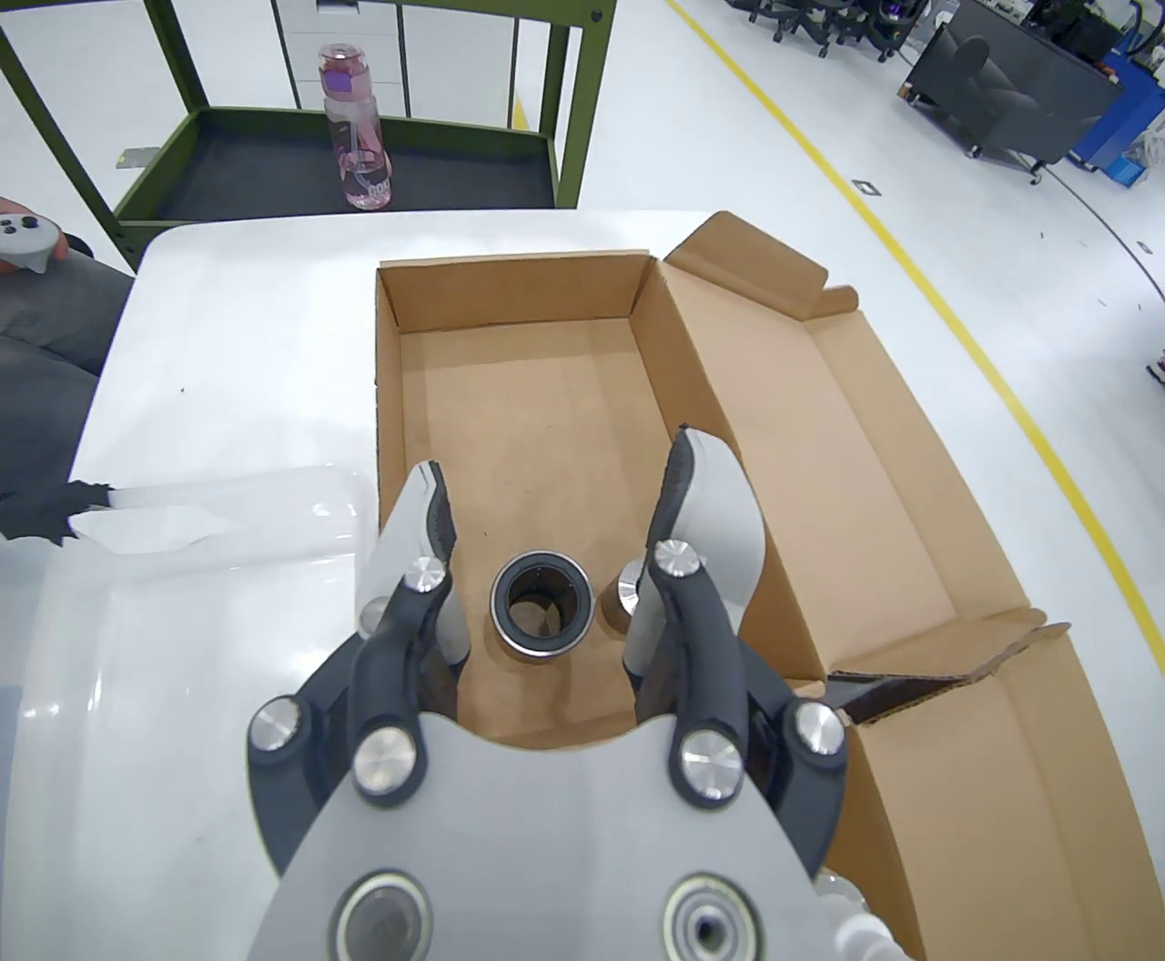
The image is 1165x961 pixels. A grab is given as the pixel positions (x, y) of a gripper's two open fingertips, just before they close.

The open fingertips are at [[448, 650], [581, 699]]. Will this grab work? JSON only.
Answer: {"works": false, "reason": "slips"}

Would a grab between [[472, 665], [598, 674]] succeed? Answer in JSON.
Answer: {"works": false, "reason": "slips"}

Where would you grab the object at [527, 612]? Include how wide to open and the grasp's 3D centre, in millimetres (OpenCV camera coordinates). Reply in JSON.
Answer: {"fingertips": [[477, 585], [602, 634]], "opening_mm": 74, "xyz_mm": [-15, 82, 238]}

